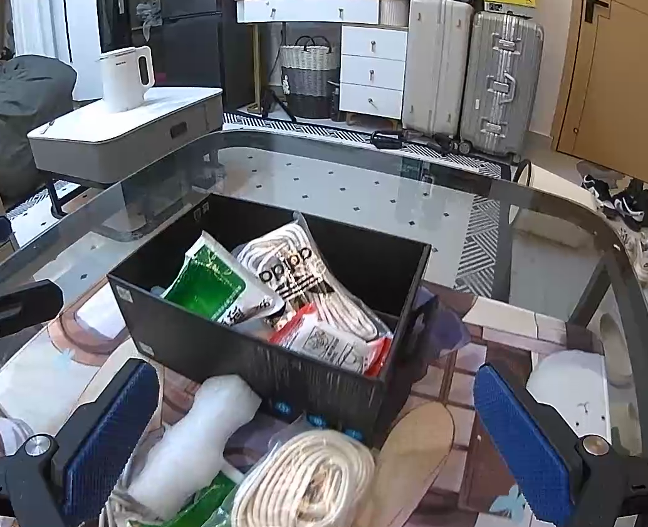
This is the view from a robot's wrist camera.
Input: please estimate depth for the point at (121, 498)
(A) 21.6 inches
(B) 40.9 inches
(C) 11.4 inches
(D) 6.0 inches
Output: D
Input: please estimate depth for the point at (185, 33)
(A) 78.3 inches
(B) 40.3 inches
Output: A
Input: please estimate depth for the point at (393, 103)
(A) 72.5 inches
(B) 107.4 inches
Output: A
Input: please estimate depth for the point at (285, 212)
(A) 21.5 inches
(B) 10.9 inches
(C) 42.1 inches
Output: B
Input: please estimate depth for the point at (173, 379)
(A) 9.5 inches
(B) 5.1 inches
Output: A
